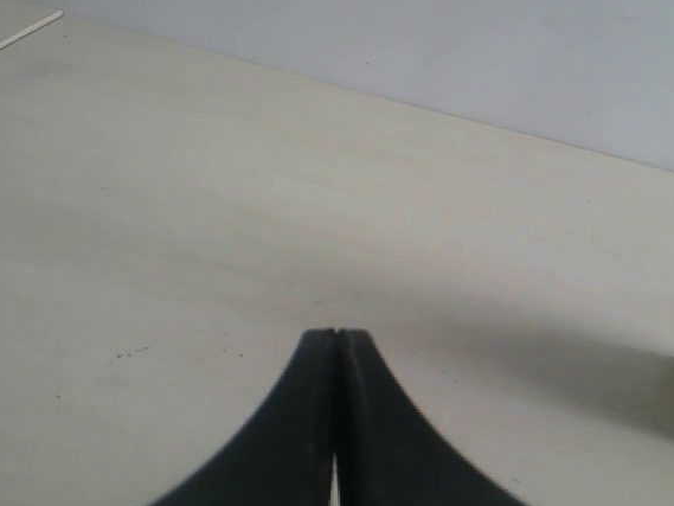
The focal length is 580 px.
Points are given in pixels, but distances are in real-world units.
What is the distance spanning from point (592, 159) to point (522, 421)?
16.06 inches

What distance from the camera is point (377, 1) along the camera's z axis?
1.961 feet

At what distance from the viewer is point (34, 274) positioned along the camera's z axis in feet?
1.17

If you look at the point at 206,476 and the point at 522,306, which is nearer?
the point at 206,476

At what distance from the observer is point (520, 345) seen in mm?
395

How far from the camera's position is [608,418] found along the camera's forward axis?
0.36m

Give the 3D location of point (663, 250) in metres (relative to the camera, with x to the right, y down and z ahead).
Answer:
(0.293, -0.003, 0.530)

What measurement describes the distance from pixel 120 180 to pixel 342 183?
0.18 metres

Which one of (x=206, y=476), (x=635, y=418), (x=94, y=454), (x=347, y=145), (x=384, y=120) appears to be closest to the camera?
(x=206, y=476)

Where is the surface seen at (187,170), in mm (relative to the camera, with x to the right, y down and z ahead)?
(-122, -68, 473)

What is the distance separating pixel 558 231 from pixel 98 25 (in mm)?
542

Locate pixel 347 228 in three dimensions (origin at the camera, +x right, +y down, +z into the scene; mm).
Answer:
(8, -20, 457)

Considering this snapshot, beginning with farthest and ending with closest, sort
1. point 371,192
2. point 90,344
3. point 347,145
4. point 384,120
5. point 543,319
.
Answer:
point 384,120 > point 347,145 > point 371,192 > point 543,319 > point 90,344

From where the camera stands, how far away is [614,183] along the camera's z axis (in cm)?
61.8

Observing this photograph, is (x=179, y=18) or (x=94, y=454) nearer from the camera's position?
(x=94, y=454)

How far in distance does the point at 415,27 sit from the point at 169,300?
41.0cm

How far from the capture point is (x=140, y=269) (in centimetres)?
37.7

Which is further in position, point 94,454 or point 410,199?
point 410,199

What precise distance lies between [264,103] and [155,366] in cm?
34.5

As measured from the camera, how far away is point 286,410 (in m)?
0.09

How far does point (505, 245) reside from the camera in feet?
1.58

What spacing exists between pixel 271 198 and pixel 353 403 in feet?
1.27

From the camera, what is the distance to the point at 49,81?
0.54 m
